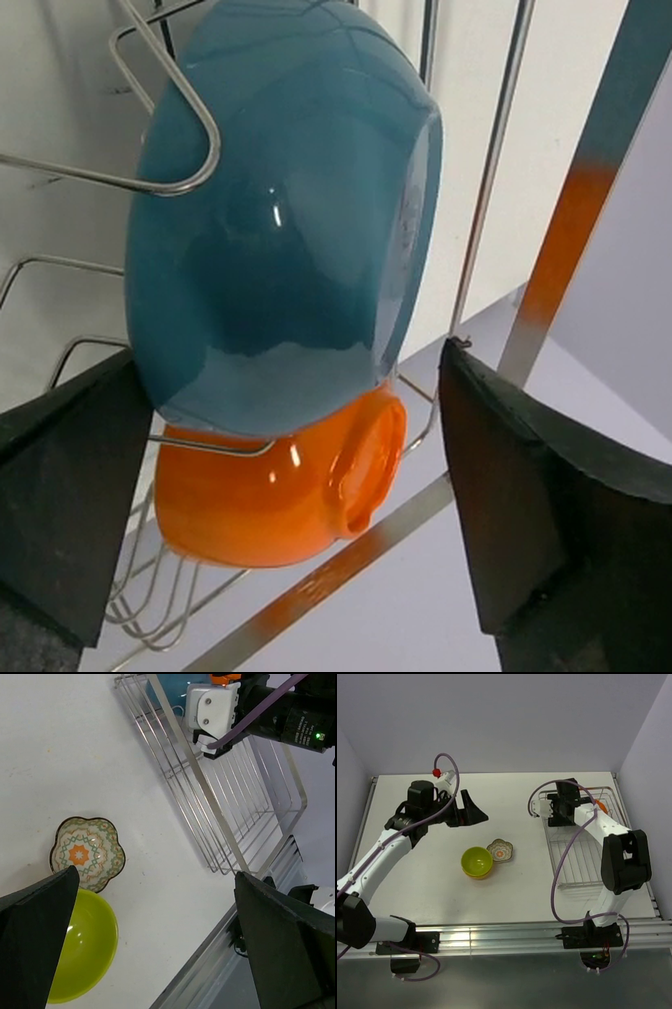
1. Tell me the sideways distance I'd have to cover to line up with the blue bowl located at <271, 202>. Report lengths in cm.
Left by 0.3 cm.
